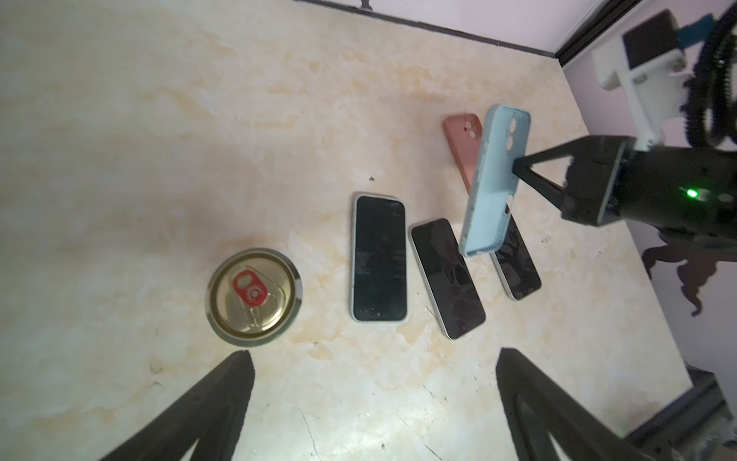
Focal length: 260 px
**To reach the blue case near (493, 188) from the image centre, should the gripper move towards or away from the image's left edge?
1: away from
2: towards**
1

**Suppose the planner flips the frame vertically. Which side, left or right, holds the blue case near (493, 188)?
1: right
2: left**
1

